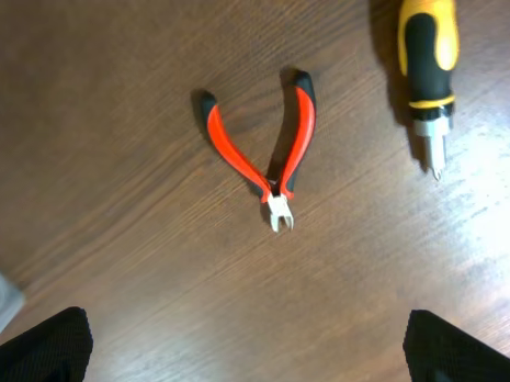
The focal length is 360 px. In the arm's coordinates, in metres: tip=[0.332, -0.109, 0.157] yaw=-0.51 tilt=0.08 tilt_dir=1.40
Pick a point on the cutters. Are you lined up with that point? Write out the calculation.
Cutters: at (274, 186)
Where the gripper would land: (254, 165)
Offset right in the image ≈ 0.014 m
Offset up in the image ≈ -0.015 m
Image right, in the arm's axes = (cos(yaw), sin(yaw)) = (cos(-0.51), sin(-0.51)) = (0.873, -0.488)
Image up, in the arm's axes = (-sin(yaw), cos(yaw)) = (0.488, 0.873)
Move = offset right · image right + offset up · image up = 0.014 · (0.873, -0.488) + (-0.015) · (0.488, 0.873) = (0.005, -0.020) m
Target = tip + move = (0.332, -0.109) + (0.005, -0.020) = (0.337, -0.129) m
Length of the move = √(0.005² + (-0.020)²) = 0.021 m
Lined up (within 0.02 m)? 0.021 ≥ 0.02, so no
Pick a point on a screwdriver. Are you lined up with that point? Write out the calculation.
Screwdriver: at (428, 55)
Where the gripper would land: (254, 165)
Offset right in the image ≈ 0.096 m
Offset up in the image ≈ 0.072 m
Image right, in the arm's axes = (cos(yaw), sin(yaw)) = (cos(-0.51), sin(-0.51)) = (0.873, -0.488)
Image up, in the arm's axes = (-sin(yaw), cos(yaw)) = (0.488, 0.873)
Move = offset right · image right + offset up · image up = 0.096 · (0.873, -0.488) + 0.072 · (0.488, 0.873) = (0.119, 0.016) m
Target = tip + move = (0.332, -0.109) + (0.119, 0.016) = (0.451, -0.093) m
Length of the move = √(0.119² + 0.016²) = 0.120 m
Lined up (within 0.02 m)? 0.120 ≥ 0.02, so no
